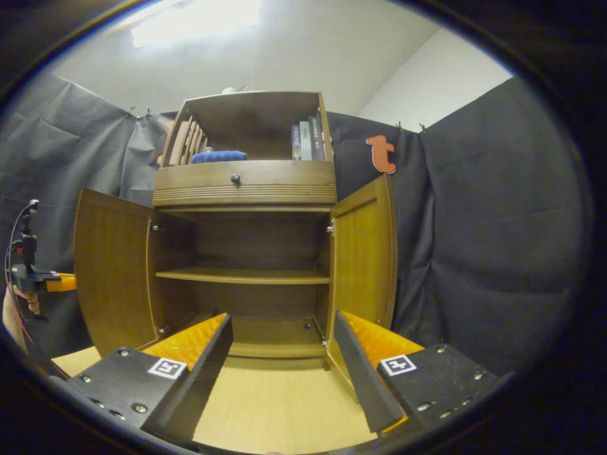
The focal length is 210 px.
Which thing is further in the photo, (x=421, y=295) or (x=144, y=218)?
(x=421, y=295)

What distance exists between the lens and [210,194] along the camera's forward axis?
1.252 ft

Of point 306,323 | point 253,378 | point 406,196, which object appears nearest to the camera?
point 253,378

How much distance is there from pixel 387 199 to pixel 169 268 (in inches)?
20.22

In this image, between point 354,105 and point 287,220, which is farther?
point 354,105

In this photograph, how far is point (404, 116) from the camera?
1024 mm

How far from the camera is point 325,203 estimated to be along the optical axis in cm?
41.3

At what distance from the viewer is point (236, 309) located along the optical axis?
614 millimetres

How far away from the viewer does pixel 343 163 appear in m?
0.771

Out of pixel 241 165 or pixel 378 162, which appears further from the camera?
pixel 378 162

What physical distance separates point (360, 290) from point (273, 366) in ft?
1.080

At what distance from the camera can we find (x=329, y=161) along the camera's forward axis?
438 mm

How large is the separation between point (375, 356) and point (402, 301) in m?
0.772

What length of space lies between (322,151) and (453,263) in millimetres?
675

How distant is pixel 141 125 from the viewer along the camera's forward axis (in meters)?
0.538

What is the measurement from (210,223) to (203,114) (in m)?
0.457

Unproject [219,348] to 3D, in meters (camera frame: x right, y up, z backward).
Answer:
(-0.051, -0.088, -0.097)

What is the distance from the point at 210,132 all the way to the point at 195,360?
2.730 ft

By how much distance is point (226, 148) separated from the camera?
691mm

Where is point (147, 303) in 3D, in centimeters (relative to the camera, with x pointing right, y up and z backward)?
(-33.3, -18.6, -30.5)

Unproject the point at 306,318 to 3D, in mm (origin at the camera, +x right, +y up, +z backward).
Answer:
(17, -368, -647)

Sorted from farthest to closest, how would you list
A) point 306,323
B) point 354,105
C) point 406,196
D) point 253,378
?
point 354,105 → point 406,196 → point 306,323 → point 253,378

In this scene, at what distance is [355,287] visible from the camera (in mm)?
304
